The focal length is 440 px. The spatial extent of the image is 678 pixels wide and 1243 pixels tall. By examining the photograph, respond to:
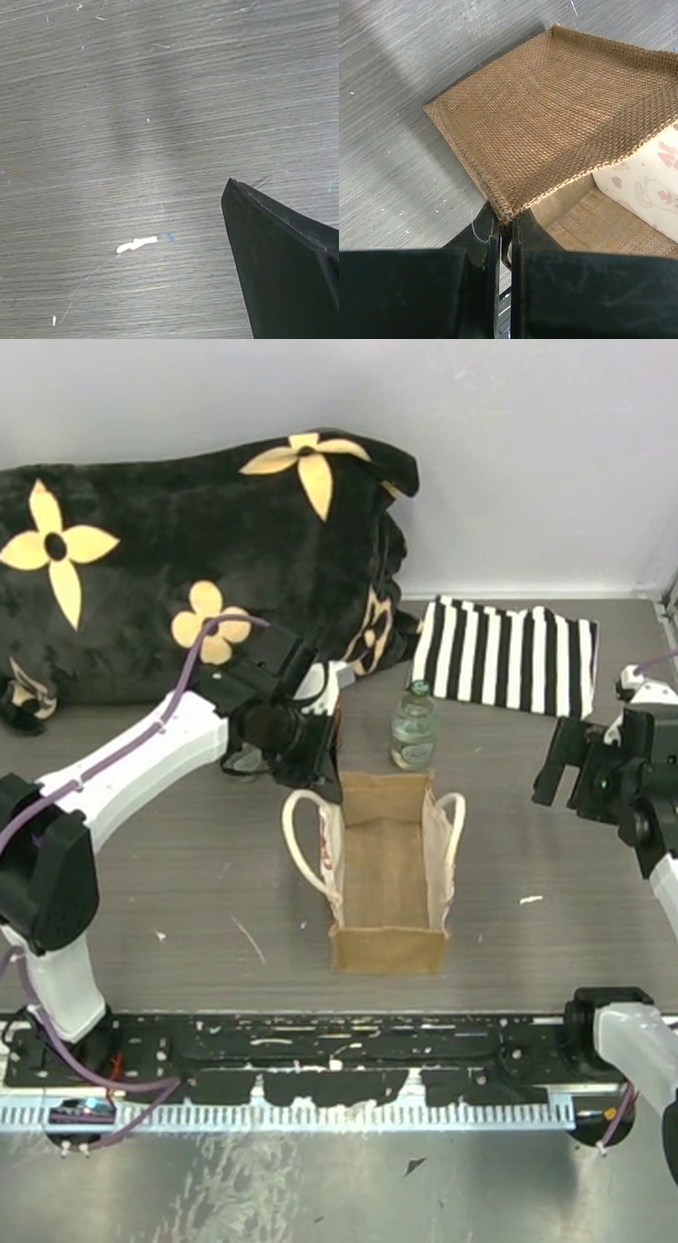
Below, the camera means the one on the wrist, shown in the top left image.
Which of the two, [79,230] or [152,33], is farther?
[79,230]

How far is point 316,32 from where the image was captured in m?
0.30

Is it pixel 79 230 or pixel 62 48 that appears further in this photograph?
pixel 79 230

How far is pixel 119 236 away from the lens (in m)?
0.33

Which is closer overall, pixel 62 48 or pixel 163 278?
pixel 62 48

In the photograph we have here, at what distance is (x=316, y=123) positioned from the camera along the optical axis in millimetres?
307

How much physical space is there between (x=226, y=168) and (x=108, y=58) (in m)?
0.12

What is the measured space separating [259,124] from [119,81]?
0.336ft

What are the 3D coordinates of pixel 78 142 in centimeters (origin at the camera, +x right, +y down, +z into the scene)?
(-6.8, -2.0, 31.7)

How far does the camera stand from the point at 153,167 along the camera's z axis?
317 mm

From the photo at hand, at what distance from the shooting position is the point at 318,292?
89 millimetres

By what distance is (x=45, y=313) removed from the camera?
1.113 feet

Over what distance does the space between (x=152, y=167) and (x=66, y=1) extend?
5.36 inches

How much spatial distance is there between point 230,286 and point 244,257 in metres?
0.20

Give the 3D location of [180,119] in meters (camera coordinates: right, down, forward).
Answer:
(0.007, -0.036, 0.311)

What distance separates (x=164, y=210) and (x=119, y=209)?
0.03m

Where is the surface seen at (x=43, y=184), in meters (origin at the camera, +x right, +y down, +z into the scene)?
(-0.096, 0.012, 0.324)

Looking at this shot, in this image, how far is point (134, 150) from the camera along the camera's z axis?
316 millimetres

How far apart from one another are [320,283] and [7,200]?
28.5cm

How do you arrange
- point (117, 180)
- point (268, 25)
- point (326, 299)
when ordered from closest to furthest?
1. point (326, 299)
2. point (268, 25)
3. point (117, 180)

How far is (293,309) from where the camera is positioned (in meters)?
0.10

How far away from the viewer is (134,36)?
304 millimetres

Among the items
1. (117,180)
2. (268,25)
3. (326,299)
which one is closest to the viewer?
(326,299)
